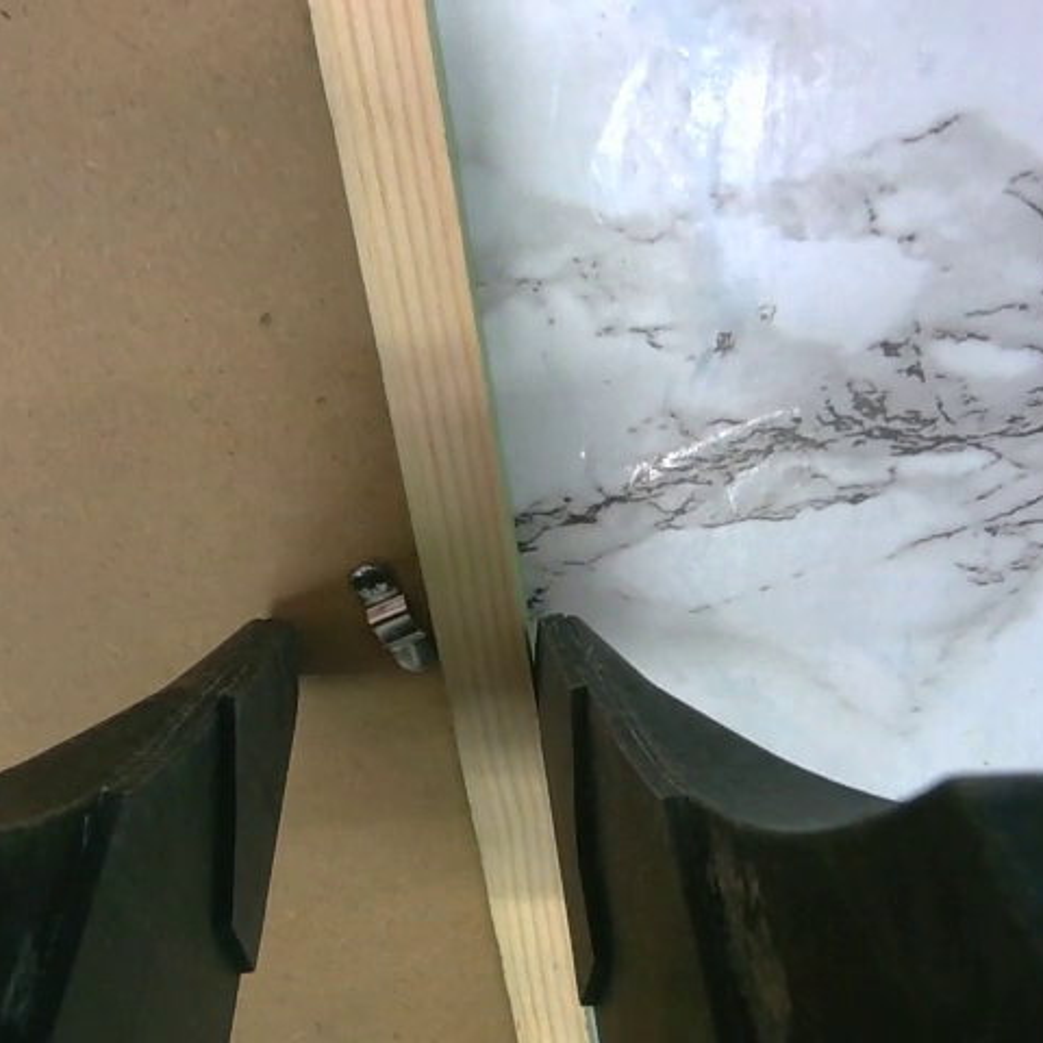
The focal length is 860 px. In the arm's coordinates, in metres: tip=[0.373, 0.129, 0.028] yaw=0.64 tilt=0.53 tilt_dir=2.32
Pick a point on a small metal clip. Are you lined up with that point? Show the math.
Small metal clip: pixel (394, 624)
Spot straight below the gripper: (417, 633)
Error right in the picture ≈ -0.004 m
Error up in the picture ≈ 0.002 m
Picture right, in the arm's axes = (cos(yaw), sin(yaw)) = (cos(0.64), sin(0.64)) = (0.802, 0.597)
Picture up, in the arm's axes = (-sin(yaw), cos(yaw)) = (-0.597, 0.802)
Move = error right × picture right + error up × picture up = -0.004 × (0.802, 0.597) + 0.002 × (-0.597, 0.802) = (-0.004, -0.001) m
Target = tip + move = (0.373, 0.129) + (-0.004, -0.001) = (0.369, 0.128) m
Length of the move = √((-0.004)² + (-0.001)²) = 0.004 m
Lined up (within 0.02 m)? 0.004 < 0.02, so yes
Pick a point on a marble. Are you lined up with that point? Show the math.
Marble: pixel (805, 250)
Spot straight below the gripper: (417, 633)
Error right in the picture ≈ 0.063 m
Error up in the picture ≈ 0.064 m
Picture right, in the arm's axes = (cos(yaw), sin(yaw)) = (cos(0.64), sin(0.64)) = (0.802, 0.597)
Picture up, in the arm's axes = (-sin(yaw), cos(yaw)) = (-0.597, 0.802)
Move = error right × picture right + error up × picture up = 0.063 × (0.802, 0.597) + 0.064 × (-0.597, 0.802) = (0.012, 0.089) m
Target = tip + move = (0.373, 0.129) + (0.012, 0.089) = (0.385, 0.218) m
Length of the move = √(0.012² + 0.089²) = 0.090 m
Lined up (within 0.02 m)? 0.090 ≥ 0.02, so no
